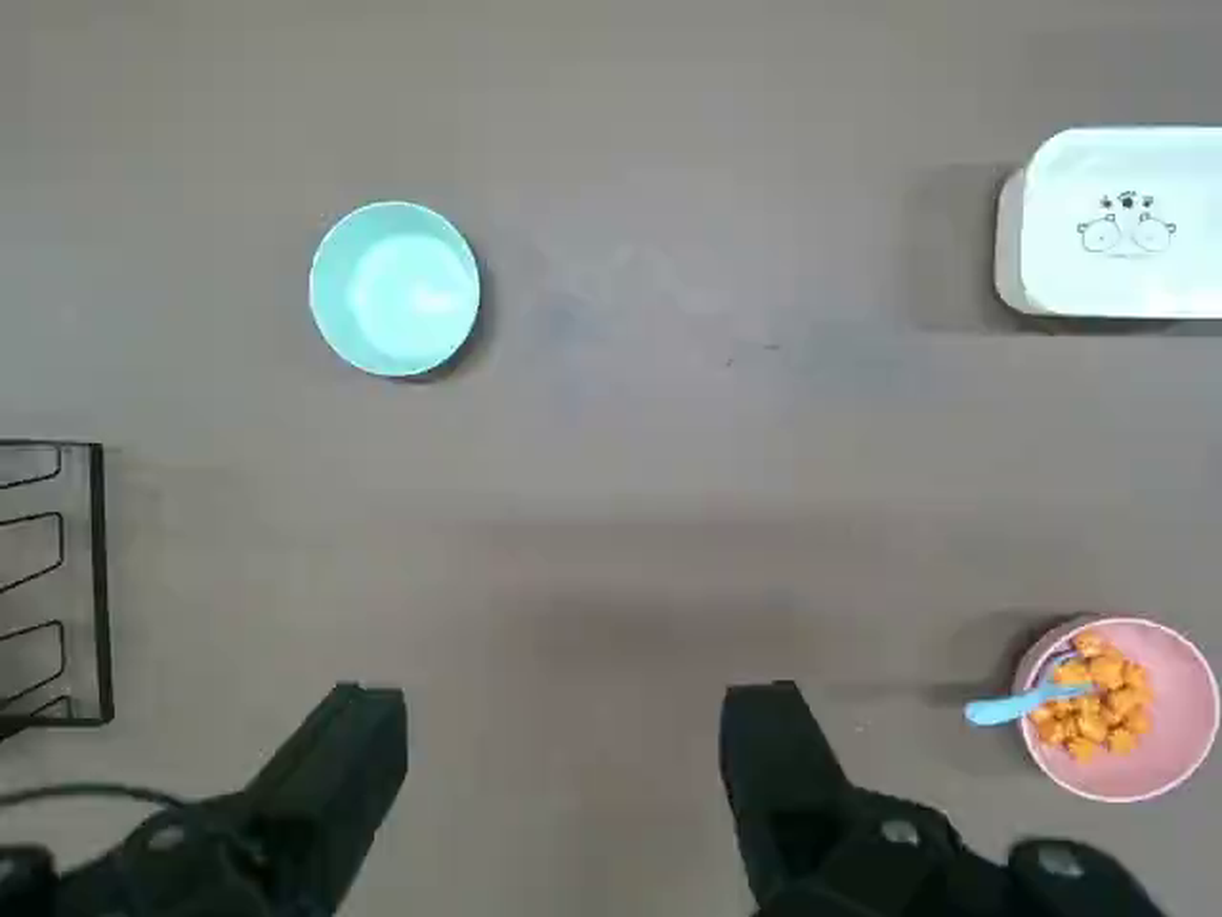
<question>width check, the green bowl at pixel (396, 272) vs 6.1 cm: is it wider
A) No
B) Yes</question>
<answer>B</answer>
